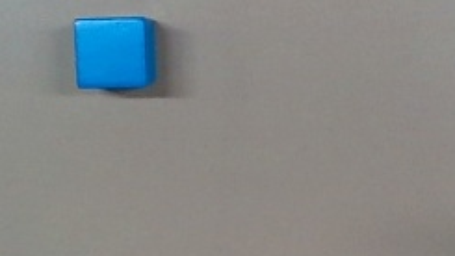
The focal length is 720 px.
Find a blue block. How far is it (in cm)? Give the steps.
Location: (112, 45)
Opposite edges: (77, 53), (155, 53)
Span in the image = 155 - 77 = 78 px
Physical span ≈ 5.5 cm
Depth = focal length × physical span / span in the image = 720 × 5.5 / 78 = 50.8 cm
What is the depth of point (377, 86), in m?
0.560
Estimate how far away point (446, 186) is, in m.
0.569
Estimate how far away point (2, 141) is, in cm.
56.1
